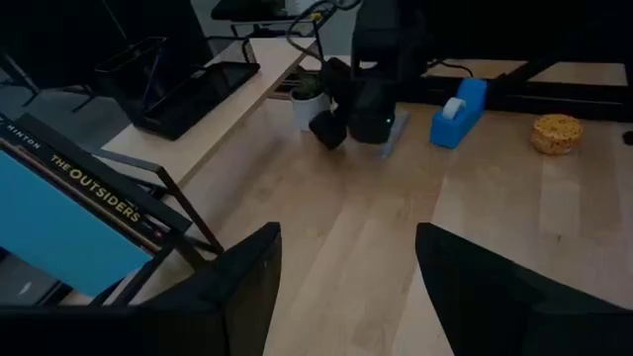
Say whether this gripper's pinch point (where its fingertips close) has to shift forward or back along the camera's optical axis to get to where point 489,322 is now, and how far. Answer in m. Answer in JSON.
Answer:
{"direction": "back", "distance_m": 0.041}

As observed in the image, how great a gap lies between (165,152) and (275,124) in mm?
296

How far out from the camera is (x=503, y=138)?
1.732 ft

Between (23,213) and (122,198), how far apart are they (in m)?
0.10

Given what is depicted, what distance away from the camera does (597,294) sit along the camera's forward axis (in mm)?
346

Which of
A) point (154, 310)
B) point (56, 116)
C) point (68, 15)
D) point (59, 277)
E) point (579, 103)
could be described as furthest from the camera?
point (56, 116)

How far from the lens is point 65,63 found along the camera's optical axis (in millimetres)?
2566

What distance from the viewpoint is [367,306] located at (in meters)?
0.39

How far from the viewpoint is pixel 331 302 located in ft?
1.31

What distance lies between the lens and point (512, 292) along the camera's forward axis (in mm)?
62

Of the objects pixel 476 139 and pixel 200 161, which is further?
pixel 476 139

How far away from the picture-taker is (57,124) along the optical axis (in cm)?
263.7

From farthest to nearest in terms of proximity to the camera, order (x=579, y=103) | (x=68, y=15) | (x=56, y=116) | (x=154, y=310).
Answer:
(x=56, y=116) > (x=68, y=15) > (x=579, y=103) > (x=154, y=310)

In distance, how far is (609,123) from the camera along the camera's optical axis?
50.8 centimetres

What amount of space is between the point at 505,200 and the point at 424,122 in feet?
0.70

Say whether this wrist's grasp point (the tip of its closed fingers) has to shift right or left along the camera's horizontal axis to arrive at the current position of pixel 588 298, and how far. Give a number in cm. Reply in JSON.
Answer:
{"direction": "right", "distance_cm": 3.8}

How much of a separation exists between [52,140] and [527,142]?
636 mm

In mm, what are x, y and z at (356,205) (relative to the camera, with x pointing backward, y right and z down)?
(-495, 58, 37)

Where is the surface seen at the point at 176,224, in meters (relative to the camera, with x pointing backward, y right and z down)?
(-0.350, -0.156, 0.048)

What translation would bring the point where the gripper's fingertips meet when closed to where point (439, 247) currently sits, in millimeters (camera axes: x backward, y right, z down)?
(21, 24, 0)

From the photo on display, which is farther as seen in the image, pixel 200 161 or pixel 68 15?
pixel 68 15

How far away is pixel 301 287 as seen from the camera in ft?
1.38

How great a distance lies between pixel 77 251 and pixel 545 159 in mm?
643

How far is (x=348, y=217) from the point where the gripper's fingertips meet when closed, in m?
0.38

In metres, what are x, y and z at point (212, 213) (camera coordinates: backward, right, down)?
(-0.546, -0.182, 0.055)

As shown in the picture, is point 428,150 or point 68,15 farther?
point 68,15

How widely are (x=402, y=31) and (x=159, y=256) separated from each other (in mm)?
413
